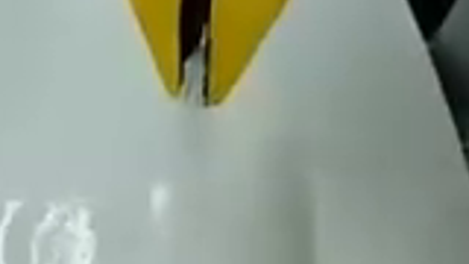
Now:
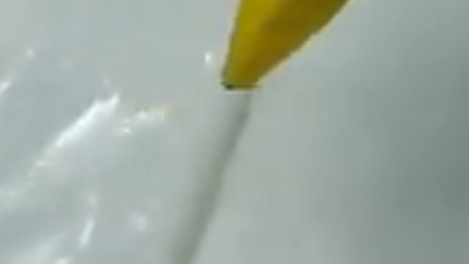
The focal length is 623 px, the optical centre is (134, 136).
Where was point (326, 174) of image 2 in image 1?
[236, 258]
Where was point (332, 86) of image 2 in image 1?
[217, 150]
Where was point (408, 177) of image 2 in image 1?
[328, 242]
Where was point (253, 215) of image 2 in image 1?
out of view
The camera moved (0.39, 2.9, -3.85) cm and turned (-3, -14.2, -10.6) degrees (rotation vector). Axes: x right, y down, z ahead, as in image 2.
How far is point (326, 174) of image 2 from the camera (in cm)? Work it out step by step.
Same point in image 1: (236, 258)
Lens distortion: too large to triangulate
Depth ≈ 25.2 cm
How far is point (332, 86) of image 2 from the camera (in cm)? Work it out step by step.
Same point in image 1: (217, 150)
Lens distortion: too large to triangulate
Depth ≈ 28.9 cm
